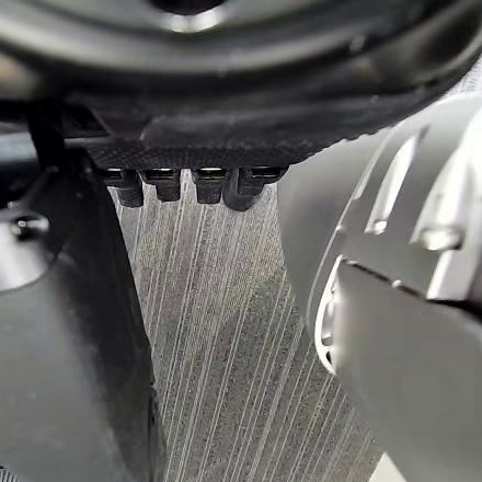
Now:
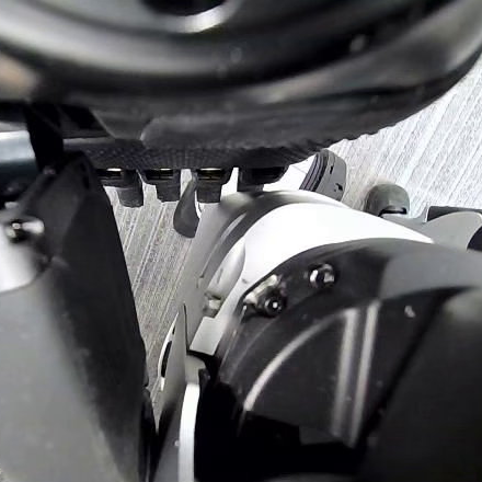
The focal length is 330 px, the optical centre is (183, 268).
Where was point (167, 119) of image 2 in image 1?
on the gripper
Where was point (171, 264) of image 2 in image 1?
[225, 243]
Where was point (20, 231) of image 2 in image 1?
on the gripper
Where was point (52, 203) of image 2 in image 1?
on the gripper
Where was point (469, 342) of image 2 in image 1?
out of view
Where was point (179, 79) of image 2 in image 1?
on the gripper
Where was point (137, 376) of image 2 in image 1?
on the gripper
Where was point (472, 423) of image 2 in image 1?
out of view
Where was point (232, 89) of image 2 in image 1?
on the gripper
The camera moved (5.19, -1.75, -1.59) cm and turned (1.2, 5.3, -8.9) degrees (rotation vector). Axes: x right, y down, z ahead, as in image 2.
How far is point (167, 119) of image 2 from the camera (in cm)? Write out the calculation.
In image 1: it moves with the camera, so can't triangulate
Estimated depth ≈ 5.4 cm
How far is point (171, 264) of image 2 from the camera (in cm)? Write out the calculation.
In image 1: (225, 243)
Lens distortion: small
Without the rotation = (225, 243) rotated by (-1.2, -5.3, 8.9) degrees = (197, 254)
Disparity in x = 197 − 171 = 26 px
Pixels from centre = 197 − 183 = 14 px
Depth = (focal length × move right − pixels from centre × move ahead) / disparity = (330 × 5.19 − 14 × (-1.59)) / 26 = (1712.7 − (-22.26)) / 26 = 1734.96 / 26 = 66.7 cm
